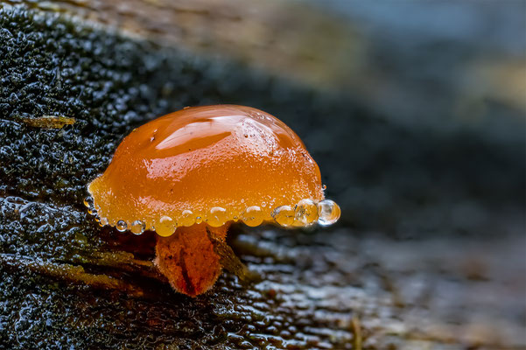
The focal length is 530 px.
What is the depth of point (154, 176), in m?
0.03
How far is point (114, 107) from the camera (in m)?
0.04
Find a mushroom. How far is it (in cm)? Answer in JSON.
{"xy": [207, 185], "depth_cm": 3.1}
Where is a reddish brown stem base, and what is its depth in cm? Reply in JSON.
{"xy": [190, 258], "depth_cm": 3.6}
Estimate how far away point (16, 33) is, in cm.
4.0
